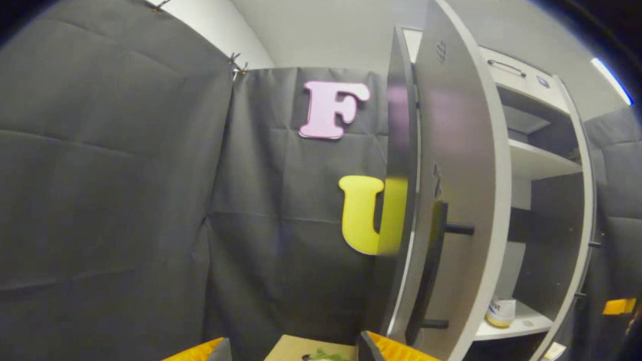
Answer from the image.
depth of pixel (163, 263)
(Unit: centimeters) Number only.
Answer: 65.1
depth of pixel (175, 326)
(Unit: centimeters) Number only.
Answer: 62.4
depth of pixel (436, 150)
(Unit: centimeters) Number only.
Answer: 34.3
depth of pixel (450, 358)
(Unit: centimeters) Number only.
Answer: 14.1
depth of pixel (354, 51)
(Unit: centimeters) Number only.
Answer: 219.0
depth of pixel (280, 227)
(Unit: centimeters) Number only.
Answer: 93.1
